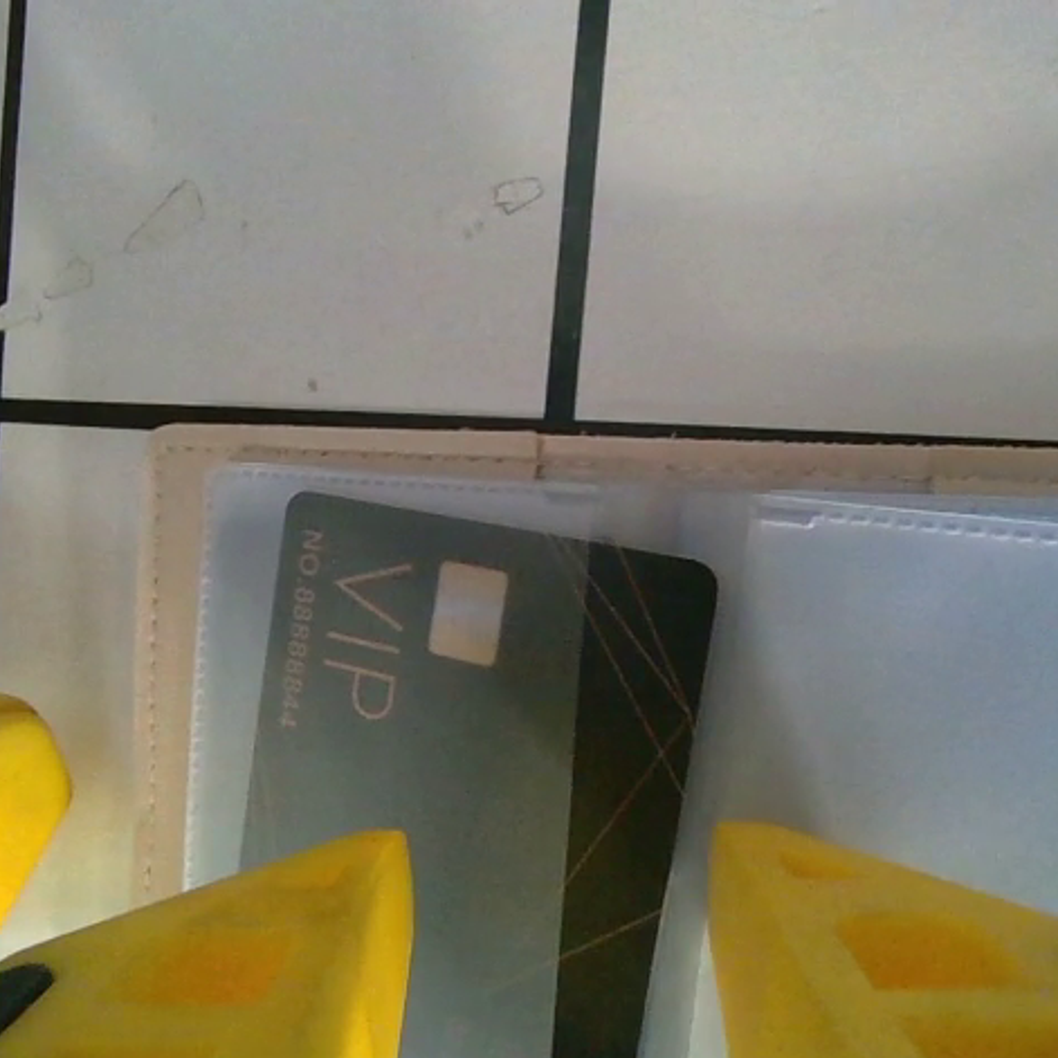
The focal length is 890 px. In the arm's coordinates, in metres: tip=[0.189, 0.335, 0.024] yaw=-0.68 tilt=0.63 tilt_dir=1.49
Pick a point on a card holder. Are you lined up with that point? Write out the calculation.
Card holder: pixel (171, 675)
Spot straight below the gripper: (579, 856)
Error right in the image ~ -0.066 m
Error up in the image ~ 0.019 m
Image right, in the arm's axes = (cos(yaw), sin(yaw)) = (cos(-0.68), sin(-0.68)) = (0.778, -0.629)
Image up, in the arm's axes = (-sin(yaw), cos(yaw)) = (0.629, 0.778)
Move = error right * image right + error up * image up = -0.066 * (0.778, -0.629) + 0.019 * (0.629, 0.778) = (-0.039, 0.056) m
New position = tip + move = (0.189, 0.335) + (-0.039, 0.056) = (0.150, 0.391) m
Length of the move = sqrt((-0.039)**2 + 0.056**2) = 0.068 m
Lined up (within 0.02 m)? 0.068 >= 0.02, so no
